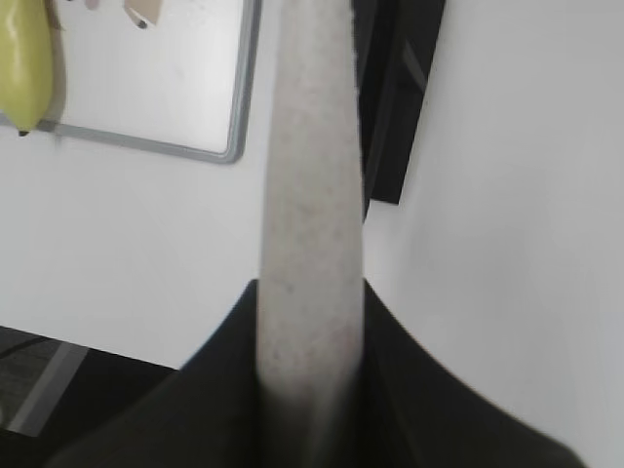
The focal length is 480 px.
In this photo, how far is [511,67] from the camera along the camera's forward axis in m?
0.311

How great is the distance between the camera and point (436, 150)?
325 mm

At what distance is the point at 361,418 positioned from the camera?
0.088 metres

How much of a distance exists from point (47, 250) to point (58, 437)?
31.6 centimetres

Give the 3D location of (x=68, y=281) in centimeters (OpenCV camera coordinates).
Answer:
(-18.4, 4.9, 36.2)

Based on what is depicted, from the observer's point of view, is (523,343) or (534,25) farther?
(523,343)

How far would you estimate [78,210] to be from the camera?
1.150 feet

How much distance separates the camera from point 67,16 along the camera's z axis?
1.039 feet

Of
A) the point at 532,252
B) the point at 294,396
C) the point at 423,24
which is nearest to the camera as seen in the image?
the point at 294,396

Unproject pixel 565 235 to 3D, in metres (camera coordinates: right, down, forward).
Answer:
(0.173, 0.013, 0.331)

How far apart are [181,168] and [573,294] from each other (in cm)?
29.0

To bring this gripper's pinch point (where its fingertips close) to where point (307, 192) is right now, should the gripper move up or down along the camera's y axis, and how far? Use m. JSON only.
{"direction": "up", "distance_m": 0.029}

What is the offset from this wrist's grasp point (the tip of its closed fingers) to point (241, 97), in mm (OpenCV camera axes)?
(-48, -105, 200)

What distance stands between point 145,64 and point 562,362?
358 millimetres

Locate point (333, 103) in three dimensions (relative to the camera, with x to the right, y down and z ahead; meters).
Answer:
(0.003, -0.019, 0.081)

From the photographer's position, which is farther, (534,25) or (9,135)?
(9,135)

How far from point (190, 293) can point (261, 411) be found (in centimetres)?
28.6

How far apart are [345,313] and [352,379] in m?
0.012

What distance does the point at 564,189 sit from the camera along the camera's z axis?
0.324 meters

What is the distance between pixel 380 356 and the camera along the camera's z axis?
8.2 cm

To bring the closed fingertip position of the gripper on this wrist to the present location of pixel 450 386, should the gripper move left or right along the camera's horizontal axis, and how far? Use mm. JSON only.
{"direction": "right", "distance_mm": 22}

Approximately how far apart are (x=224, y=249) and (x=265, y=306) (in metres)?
0.269

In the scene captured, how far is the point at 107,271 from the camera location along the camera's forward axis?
35.9 cm

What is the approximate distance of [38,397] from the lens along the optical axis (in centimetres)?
62.3

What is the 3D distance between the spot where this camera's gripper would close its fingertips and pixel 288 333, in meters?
0.040

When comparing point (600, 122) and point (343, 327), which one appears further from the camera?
point (600, 122)

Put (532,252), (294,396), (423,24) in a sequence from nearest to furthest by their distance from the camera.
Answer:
(294,396)
(423,24)
(532,252)
